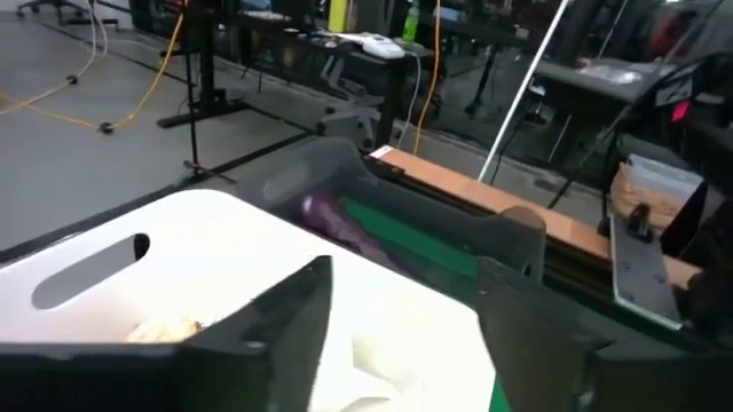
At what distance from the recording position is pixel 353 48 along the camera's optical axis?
1.586 metres

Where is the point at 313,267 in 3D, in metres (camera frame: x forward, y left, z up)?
(0.097, 0.015, -0.015)

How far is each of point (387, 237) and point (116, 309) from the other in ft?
0.723

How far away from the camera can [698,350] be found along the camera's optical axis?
29.0cm

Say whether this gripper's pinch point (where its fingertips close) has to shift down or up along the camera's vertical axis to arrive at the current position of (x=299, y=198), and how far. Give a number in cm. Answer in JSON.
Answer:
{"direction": "up", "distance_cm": 2.8}

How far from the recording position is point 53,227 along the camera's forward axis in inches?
55.64

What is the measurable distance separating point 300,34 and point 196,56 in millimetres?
1070

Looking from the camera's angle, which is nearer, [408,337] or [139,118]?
[408,337]

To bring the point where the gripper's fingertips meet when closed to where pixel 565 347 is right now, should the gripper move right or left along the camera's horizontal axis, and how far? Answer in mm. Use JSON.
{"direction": "right", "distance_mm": 24}

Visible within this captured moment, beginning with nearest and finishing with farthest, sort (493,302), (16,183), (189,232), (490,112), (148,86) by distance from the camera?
1. (493,302)
2. (189,232)
3. (16,183)
4. (148,86)
5. (490,112)

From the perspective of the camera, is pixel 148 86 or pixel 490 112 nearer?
pixel 148 86

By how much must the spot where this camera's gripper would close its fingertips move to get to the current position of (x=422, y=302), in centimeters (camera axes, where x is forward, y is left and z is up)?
(7.4, -1.6, -2.7)

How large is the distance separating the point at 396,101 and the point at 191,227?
1.739 m

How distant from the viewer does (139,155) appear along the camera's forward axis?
6.384ft

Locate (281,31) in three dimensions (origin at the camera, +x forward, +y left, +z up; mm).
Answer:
(1615, 389, 780)

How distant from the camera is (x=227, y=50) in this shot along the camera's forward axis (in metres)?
3.442

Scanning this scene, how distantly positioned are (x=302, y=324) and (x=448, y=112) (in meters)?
3.323

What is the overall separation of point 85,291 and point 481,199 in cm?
39.7

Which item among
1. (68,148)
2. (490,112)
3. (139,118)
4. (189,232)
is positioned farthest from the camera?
(490,112)

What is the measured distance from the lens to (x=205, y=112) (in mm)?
2470

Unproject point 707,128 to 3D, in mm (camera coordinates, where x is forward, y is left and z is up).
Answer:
(378, -347, 83)

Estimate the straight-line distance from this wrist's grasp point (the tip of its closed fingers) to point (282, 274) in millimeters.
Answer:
129

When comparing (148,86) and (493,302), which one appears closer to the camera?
(493,302)

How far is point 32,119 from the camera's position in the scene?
6.683 feet

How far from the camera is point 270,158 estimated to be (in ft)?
7.121

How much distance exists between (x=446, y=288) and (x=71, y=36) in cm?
442.5

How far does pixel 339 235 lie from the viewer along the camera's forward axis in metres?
0.282
